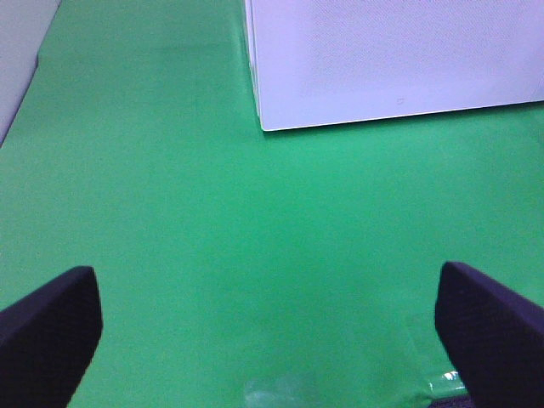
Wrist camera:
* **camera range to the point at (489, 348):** 9.8 cm
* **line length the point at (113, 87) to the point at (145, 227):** 29.9 cm
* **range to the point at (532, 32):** 49.1 cm
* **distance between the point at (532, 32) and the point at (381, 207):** 27.2 cm
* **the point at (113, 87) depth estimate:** 66.3 cm
